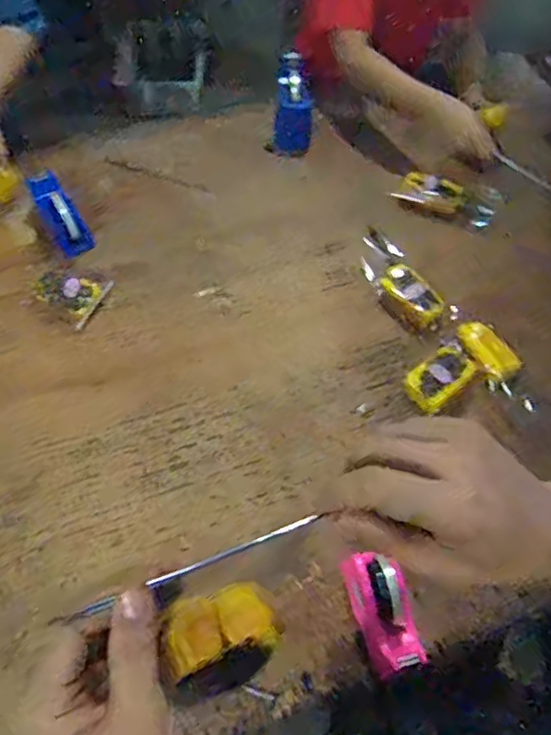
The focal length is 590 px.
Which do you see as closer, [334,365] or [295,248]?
[334,365]

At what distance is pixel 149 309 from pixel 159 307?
0.063ft

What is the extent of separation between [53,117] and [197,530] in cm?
84.7

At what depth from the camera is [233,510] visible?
2.986ft

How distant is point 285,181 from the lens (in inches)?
50.20

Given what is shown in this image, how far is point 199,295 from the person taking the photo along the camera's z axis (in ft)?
3.73

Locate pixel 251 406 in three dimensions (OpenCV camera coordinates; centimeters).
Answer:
(-4.1, 6.6, 101.2)

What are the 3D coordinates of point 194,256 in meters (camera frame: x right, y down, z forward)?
(-0.169, -0.233, 1.245)

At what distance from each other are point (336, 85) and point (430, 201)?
35.5 cm

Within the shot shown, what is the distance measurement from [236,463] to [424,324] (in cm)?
42.0

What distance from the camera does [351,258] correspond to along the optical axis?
1.15m

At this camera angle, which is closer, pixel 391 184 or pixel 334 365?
pixel 334 365

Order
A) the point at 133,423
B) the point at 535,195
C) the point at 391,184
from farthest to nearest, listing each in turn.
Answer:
the point at 391,184 → the point at 535,195 → the point at 133,423

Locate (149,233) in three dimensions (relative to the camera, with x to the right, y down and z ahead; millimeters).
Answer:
(-259, -276, 1227)

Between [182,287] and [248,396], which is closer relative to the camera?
[248,396]

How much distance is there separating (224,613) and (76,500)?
67.9 centimetres

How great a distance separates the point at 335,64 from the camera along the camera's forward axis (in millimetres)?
1295

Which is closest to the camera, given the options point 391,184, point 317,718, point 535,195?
point 317,718

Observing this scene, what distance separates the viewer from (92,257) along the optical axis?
1.18 m

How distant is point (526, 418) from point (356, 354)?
0.31 m

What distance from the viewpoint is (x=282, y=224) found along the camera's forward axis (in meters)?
1.27

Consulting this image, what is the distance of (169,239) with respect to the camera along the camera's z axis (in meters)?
1.24

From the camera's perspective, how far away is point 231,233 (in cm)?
126.9
